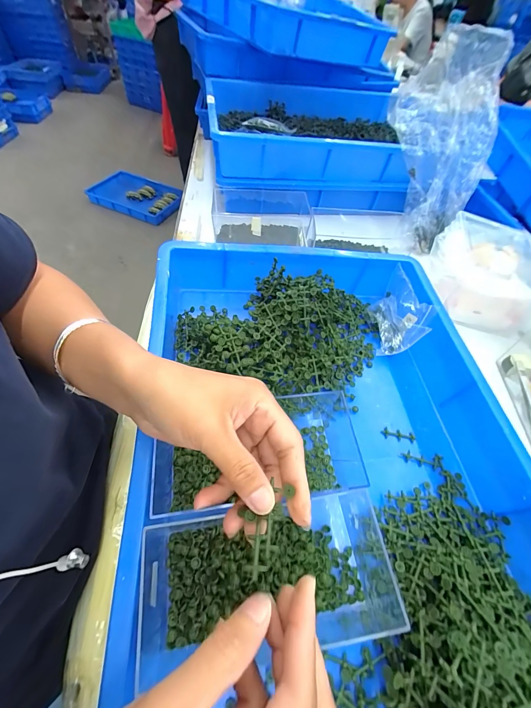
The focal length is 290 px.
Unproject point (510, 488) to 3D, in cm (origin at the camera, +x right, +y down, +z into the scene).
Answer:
(24.0, 13.1, 28.9)

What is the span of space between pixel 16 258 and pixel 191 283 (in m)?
0.202

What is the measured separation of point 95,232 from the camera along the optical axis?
1.772 m

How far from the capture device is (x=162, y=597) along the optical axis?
24.3 cm

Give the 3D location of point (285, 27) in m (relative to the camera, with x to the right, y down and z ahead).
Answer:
(0.042, -0.697, 0.630)

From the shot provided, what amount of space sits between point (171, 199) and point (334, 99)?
1330 millimetres

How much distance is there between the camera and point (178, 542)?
0.876ft

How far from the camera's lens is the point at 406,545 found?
0.275 meters

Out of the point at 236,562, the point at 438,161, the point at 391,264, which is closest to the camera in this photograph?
the point at 236,562

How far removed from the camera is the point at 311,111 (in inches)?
31.07

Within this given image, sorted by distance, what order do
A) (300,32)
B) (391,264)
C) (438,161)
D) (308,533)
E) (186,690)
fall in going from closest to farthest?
(186,690), (308,533), (391,264), (438,161), (300,32)

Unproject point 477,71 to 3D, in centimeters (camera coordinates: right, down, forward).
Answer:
(36.2, -48.2, 50.3)

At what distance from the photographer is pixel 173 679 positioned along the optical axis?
0.134 meters

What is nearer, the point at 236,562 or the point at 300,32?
the point at 236,562

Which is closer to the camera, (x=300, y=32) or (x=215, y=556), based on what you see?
(x=215, y=556)

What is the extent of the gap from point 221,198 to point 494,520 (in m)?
0.704

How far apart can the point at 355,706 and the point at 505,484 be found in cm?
22.9

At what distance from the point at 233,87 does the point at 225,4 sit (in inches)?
6.54

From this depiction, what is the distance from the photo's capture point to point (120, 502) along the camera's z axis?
0.966ft

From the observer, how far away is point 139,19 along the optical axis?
49.52 inches

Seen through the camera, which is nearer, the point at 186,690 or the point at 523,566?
the point at 186,690

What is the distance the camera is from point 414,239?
1.904ft

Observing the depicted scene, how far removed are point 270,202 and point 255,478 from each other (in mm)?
629
